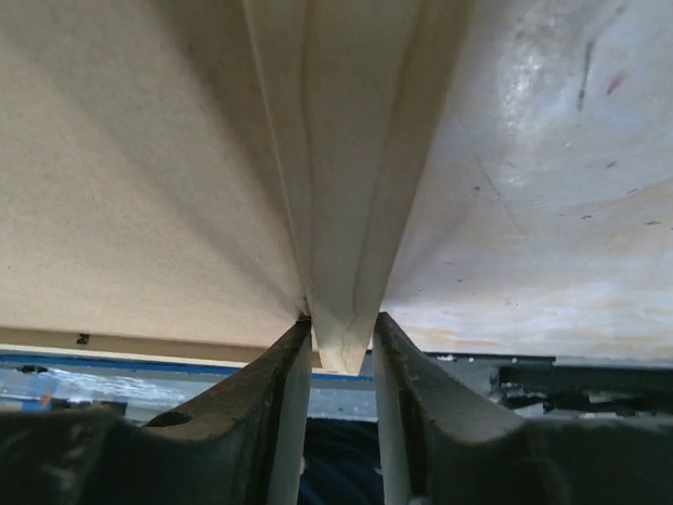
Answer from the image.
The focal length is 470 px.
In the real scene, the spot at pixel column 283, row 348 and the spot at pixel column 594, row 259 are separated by 0.081 m, point to point.
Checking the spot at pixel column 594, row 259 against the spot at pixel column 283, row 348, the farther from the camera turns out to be the spot at pixel column 283, row 348.
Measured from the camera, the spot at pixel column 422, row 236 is 0.094 m away.
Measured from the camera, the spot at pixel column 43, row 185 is 0.078 m away.
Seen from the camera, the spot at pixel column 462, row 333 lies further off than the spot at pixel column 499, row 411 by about 0.100 m.
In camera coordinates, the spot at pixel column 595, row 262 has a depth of 0.101 m.
